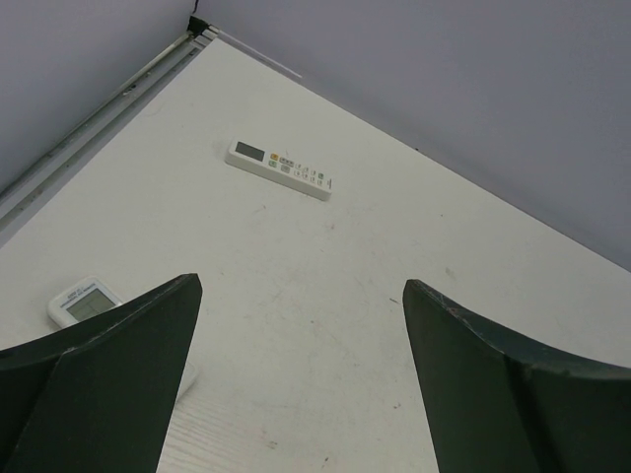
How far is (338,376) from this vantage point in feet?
1.316

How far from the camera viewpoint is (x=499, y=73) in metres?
0.625

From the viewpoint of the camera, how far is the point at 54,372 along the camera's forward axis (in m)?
0.069

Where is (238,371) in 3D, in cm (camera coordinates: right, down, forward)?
(-7.0, 12.2, 36.2)

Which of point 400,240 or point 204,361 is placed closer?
point 204,361

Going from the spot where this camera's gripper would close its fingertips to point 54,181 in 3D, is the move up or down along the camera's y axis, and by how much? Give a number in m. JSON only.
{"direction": "up", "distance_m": 0.079}

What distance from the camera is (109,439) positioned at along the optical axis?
3.44 inches

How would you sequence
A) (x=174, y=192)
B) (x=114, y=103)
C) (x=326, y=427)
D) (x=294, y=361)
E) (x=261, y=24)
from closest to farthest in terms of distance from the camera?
(x=326, y=427) < (x=294, y=361) < (x=174, y=192) < (x=114, y=103) < (x=261, y=24)

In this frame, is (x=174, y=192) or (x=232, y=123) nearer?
(x=174, y=192)

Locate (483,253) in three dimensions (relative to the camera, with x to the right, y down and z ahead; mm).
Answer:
(278, 21, 630)

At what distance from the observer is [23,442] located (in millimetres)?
64

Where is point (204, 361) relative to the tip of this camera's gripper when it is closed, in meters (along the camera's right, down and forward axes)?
(-0.095, 0.093, 0.204)

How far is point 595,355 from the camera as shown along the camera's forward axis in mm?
605

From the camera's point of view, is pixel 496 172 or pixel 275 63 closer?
pixel 275 63

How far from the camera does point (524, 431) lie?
64mm

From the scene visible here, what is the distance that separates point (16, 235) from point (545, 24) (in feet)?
2.343

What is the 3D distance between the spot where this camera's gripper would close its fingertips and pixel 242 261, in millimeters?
290

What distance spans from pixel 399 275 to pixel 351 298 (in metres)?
0.092

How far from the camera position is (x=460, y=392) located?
0.301 feet

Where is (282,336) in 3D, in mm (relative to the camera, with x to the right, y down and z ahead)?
(-32, 98, 399)

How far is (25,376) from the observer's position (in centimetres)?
6.2

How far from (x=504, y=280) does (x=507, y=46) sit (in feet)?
1.193

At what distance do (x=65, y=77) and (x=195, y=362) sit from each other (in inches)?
13.23

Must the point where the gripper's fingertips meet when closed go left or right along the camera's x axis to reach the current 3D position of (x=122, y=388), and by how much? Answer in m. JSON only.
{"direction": "left", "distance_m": 0.041}

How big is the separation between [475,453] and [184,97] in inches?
22.10

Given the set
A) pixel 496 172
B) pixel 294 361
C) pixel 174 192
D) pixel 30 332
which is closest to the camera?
pixel 30 332

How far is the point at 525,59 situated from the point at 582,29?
76 mm
